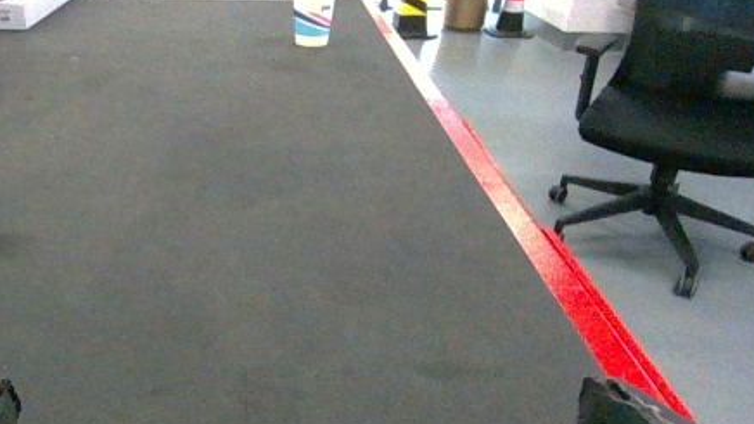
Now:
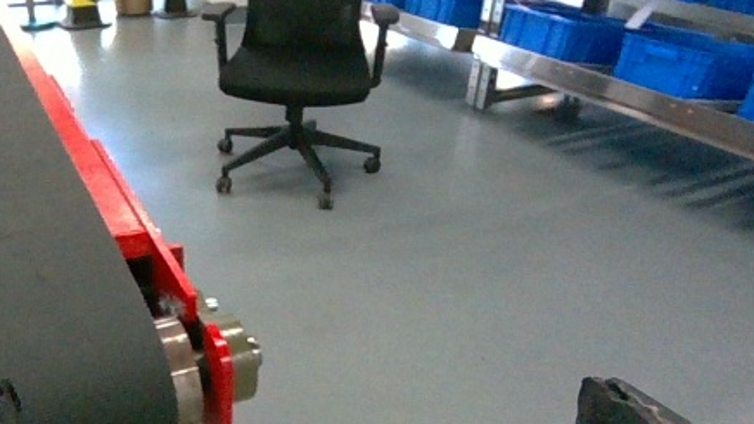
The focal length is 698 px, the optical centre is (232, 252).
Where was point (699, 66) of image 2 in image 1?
out of view
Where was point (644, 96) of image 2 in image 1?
out of view
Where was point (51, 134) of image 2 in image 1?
[484, 208]
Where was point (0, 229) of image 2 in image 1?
[459, 353]
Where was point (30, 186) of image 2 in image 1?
[480, 287]
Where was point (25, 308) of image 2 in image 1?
out of view
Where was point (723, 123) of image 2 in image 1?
out of view
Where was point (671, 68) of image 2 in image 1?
out of view
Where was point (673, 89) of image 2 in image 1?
out of view
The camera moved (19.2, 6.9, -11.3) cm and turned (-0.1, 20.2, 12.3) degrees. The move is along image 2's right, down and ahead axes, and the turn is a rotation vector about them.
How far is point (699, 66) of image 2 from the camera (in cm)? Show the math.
Same point in image 1: out of view, so can't triangulate
Estimated depth ~ 223.9 cm
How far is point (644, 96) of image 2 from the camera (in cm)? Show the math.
Same point in image 1: out of view, so can't triangulate
Estimated depth ~ 232.2 cm
